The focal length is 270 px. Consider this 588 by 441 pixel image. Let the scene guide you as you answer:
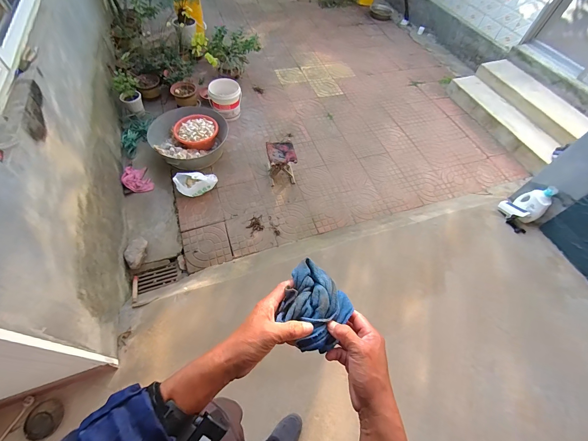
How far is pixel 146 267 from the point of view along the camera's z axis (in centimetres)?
168.9

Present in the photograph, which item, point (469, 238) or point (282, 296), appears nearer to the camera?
point (282, 296)

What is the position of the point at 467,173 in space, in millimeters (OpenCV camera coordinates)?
(1524, -410, 2380)

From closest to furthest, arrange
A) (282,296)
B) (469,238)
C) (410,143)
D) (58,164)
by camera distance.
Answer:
(282,296) < (58,164) < (469,238) < (410,143)

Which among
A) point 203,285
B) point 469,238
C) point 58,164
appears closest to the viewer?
point 58,164

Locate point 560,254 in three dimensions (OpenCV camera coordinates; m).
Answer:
(1.807, 0.229, 1.832)

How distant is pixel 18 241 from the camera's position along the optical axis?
85.7cm

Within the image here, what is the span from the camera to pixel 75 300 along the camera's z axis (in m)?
1.06

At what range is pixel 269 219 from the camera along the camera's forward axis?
1.92 metres

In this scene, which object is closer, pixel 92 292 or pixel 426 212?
pixel 92 292

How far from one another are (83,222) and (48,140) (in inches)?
14.76

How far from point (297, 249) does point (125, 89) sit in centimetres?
191.5

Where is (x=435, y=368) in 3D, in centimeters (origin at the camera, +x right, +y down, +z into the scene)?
(72.9, 76.6, 139.8)

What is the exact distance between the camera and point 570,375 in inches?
55.85

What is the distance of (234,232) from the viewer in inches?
73.12

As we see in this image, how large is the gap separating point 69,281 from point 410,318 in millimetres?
1624

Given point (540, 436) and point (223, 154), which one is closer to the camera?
point (540, 436)

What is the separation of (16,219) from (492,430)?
83.23 inches

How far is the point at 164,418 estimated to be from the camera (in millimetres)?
308

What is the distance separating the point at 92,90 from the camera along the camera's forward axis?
1854mm

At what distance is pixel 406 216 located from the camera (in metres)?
1.97

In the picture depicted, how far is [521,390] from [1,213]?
2.27 m

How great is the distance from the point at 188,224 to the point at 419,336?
1.58m
